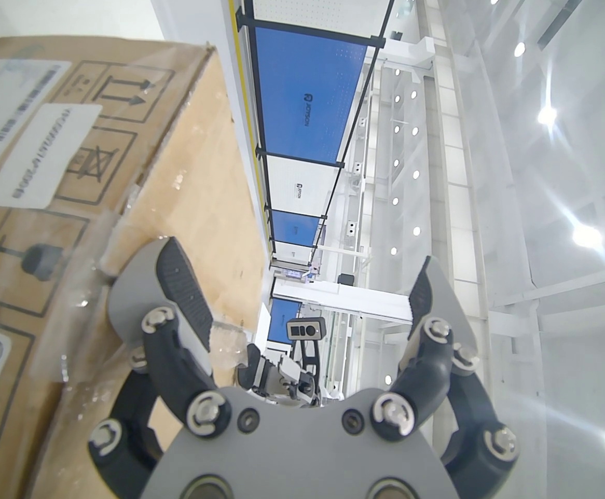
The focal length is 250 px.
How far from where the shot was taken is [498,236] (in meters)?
4.337

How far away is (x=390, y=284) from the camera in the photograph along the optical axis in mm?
6437

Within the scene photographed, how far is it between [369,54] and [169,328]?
260.6cm

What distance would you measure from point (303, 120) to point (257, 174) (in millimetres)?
1081

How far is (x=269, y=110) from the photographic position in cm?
258.8

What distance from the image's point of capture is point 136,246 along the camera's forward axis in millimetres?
88

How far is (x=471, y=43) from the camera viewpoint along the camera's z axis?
16.640 feet

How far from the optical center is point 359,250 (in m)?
6.769

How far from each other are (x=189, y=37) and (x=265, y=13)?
814mm

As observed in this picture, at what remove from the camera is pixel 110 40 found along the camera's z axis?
108 mm

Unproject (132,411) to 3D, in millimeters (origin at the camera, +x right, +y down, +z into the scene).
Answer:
(-51, 48, 71)

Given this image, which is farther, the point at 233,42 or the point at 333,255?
the point at 333,255

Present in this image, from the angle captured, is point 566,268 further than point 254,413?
Yes

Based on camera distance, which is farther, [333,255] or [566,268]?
[333,255]

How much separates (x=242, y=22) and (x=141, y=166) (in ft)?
8.328

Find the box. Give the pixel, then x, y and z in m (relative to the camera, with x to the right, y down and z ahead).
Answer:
(40, 180), at (-0.096, -0.025, 0.083)

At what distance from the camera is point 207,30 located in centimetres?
151.0

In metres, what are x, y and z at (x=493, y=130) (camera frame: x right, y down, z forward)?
(3.656, -2.280, 4.534)
